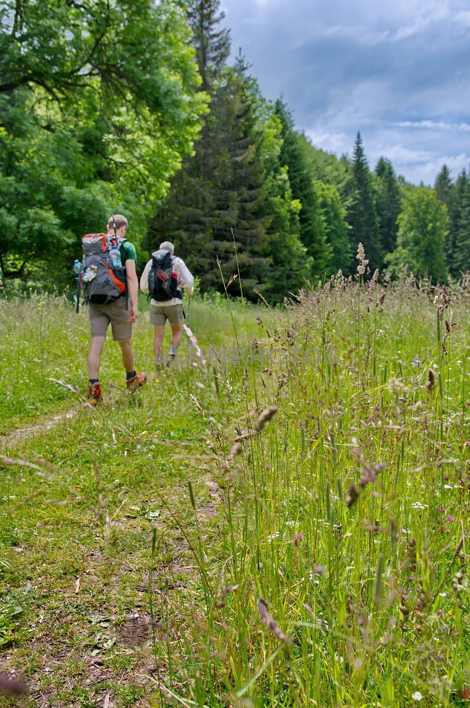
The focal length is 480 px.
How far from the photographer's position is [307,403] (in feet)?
9.18

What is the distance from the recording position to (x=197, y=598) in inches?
94.0

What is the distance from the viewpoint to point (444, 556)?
1.86 meters

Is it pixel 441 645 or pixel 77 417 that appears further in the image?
pixel 77 417

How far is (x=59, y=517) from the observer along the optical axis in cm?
335

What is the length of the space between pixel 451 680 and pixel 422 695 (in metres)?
0.18

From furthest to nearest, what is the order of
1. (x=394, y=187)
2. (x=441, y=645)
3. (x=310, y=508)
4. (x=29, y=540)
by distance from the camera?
(x=394, y=187) > (x=29, y=540) > (x=310, y=508) > (x=441, y=645)

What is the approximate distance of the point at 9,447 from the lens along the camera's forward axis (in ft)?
14.8

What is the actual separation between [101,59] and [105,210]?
5372mm

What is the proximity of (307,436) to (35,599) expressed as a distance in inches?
66.8

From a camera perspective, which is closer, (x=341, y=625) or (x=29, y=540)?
(x=341, y=625)

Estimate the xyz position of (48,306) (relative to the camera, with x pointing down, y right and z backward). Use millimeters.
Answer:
(-1035, -4064, -10531)

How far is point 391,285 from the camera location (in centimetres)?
865

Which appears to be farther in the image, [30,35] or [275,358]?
[30,35]

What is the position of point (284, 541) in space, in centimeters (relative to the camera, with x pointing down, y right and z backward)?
(79, 21, -204)

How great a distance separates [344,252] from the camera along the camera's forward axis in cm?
5712

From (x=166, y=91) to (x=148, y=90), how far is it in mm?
621

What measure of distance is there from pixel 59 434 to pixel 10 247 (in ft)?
51.7

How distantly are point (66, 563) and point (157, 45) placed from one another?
18604 millimetres

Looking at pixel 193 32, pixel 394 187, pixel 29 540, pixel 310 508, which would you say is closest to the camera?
pixel 310 508

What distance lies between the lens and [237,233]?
26.9 metres

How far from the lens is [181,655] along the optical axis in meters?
1.90

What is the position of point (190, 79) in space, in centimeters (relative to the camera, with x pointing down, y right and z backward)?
(-1115, -182, -1969)
